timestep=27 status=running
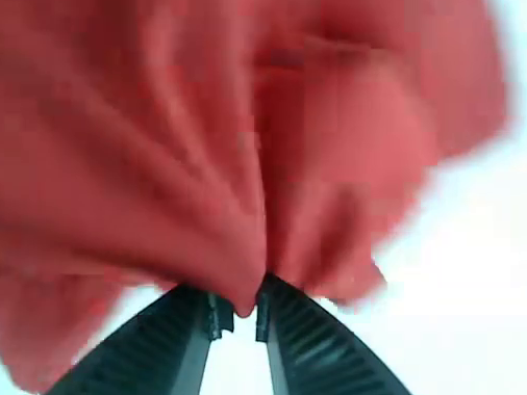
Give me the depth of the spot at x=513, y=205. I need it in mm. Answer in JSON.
{"value_mm": 184}
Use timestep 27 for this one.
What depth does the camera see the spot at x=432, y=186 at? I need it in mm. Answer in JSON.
{"value_mm": 175}
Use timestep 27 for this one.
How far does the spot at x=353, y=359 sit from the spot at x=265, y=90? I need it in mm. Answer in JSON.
{"value_mm": 91}
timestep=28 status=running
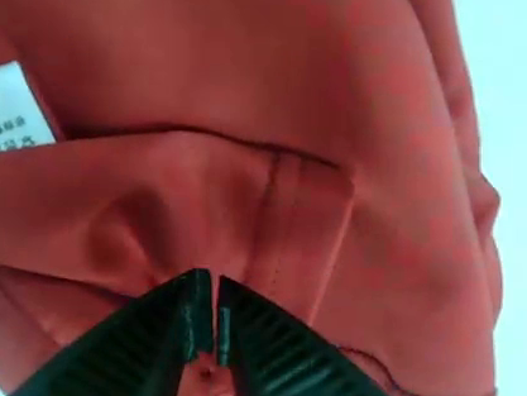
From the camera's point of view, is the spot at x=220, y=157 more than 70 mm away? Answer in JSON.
{"value": true}
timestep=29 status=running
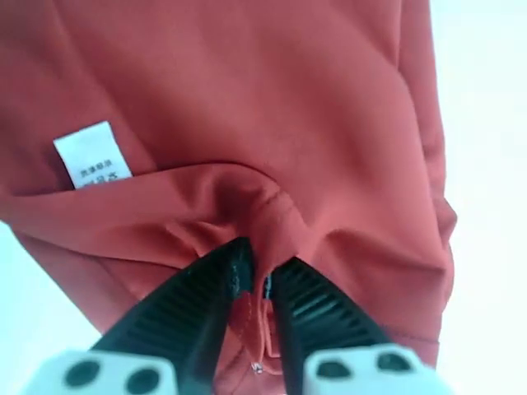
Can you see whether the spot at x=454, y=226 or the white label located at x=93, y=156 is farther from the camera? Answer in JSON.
{"value": "spot at x=454, y=226"}
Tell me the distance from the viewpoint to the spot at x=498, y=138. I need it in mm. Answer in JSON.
{"value_mm": 140}
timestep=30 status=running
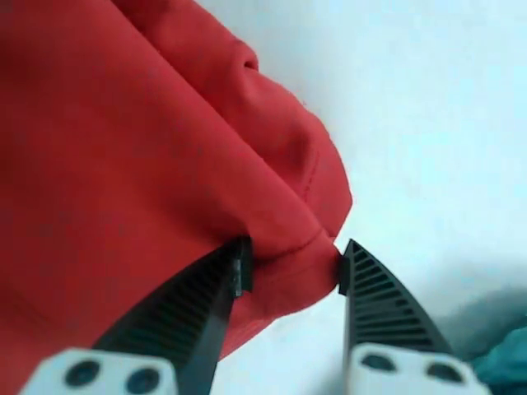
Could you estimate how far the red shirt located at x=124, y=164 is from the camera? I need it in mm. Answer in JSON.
{"value_mm": 126}
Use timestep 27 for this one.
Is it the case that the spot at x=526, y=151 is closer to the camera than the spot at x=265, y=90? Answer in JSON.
{"value": false}
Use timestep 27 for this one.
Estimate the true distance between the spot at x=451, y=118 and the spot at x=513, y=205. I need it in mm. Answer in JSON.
{"value_mm": 47}
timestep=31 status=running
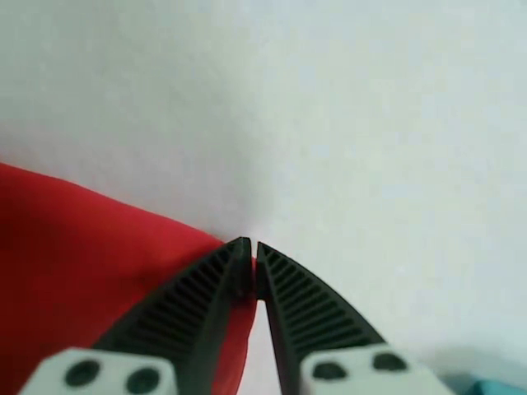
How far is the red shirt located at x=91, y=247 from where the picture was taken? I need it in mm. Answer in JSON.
{"value_mm": 131}
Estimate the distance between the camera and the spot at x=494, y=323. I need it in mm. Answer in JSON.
{"value_mm": 148}
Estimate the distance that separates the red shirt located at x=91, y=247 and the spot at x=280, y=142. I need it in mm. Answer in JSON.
{"value_mm": 76}
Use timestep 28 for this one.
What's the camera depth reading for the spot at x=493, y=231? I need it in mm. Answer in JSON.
{"value_mm": 169}
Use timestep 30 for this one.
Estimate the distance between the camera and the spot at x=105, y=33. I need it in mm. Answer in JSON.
{"value_mm": 110}
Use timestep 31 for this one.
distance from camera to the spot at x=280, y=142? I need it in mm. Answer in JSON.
{"value_mm": 133}
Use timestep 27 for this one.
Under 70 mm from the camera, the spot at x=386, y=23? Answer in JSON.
{"value": false}
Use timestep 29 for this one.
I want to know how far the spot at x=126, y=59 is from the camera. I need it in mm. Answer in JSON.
{"value_mm": 117}
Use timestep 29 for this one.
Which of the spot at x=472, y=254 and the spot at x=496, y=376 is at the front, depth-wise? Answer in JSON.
{"value": "spot at x=472, y=254"}
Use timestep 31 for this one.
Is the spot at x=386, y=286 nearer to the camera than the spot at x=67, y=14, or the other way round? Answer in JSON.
{"value": "spot at x=67, y=14"}
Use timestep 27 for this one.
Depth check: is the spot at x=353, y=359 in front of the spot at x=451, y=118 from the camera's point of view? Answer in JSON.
{"value": true}
